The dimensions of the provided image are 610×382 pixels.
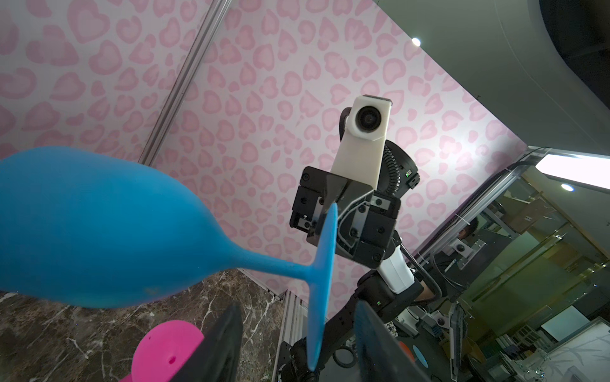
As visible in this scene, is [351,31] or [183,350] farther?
[351,31]

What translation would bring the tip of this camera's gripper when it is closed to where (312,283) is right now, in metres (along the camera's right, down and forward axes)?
(0.008, -0.009, 0.009)

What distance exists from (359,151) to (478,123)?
2.402 ft

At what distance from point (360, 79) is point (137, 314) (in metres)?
0.865

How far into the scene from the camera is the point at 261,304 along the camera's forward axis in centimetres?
76.9

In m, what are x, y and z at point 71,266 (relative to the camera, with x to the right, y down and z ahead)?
(-0.098, 0.031, 0.093)

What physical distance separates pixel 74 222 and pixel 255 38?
2.437ft

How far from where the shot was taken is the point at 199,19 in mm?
624

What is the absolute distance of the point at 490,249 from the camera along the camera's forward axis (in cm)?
66.9

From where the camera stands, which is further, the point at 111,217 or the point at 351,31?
the point at 351,31

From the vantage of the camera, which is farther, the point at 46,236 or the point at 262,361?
the point at 262,361

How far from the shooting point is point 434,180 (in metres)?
0.749

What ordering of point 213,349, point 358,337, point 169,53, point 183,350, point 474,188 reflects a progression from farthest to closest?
point 474,188, point 169,53, point 183,350, point 358,337, point 213,349

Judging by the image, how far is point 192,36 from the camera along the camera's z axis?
2.091ft

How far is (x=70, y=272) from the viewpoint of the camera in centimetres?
9.3

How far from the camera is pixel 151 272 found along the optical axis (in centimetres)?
10.3

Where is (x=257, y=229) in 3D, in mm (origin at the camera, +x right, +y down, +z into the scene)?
(-158, 147, 865)

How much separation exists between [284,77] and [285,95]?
0.170 ft

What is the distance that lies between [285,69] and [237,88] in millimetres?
174

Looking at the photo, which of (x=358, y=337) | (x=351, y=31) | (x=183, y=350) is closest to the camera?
(x=358, y=337)

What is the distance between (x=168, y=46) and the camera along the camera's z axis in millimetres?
592

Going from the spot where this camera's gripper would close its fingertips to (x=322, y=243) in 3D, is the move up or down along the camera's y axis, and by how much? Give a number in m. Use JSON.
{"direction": "up", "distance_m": 0.027}

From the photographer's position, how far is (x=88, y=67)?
45.0 centimetres

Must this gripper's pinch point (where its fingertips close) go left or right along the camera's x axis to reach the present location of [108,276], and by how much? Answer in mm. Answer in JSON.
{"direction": "left", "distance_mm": 84}

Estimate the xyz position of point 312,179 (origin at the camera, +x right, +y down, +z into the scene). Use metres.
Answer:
(0.016, -0.011, 0.220)

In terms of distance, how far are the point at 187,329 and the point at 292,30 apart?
752 mm

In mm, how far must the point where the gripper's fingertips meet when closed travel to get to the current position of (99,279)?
89
